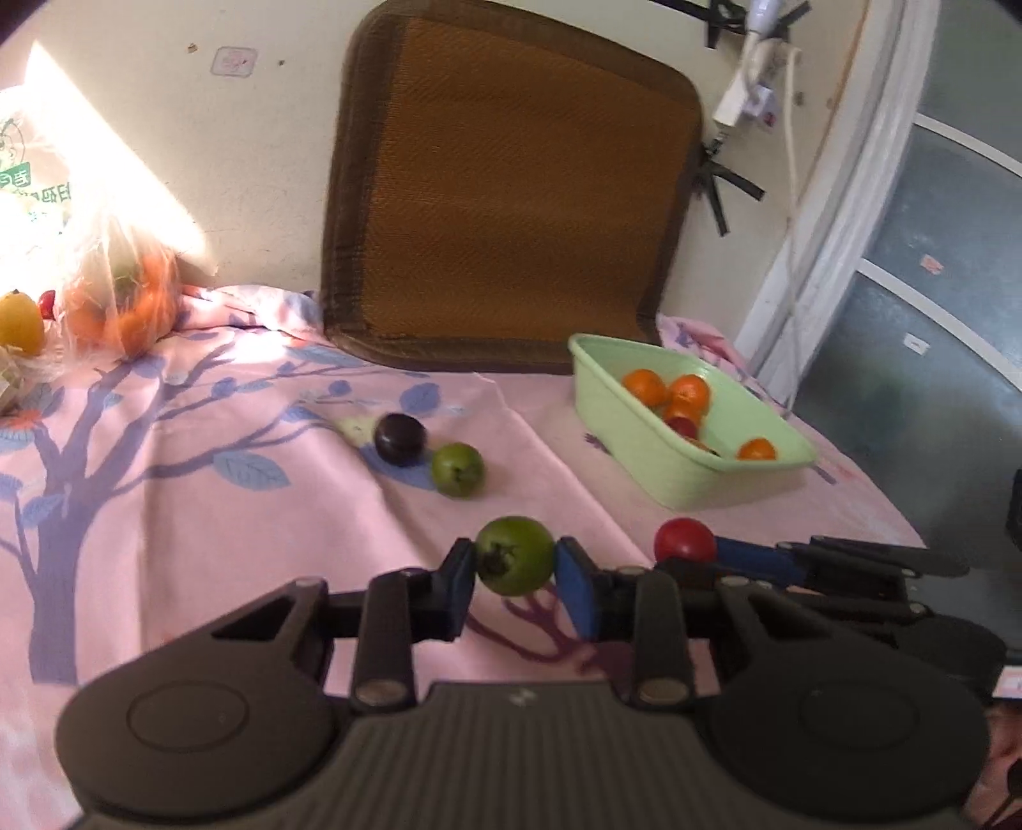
[request] Turn this photo 90° to the right: does the green fruit at (516, 546) end up above or below the red tomato at (690, 540)?
[reply] above
[request] Would moving the red tomato at (690, 540) leftward in the camera view bring it horizontally closer to the green fruit at (516, 546)?
[reply] yes
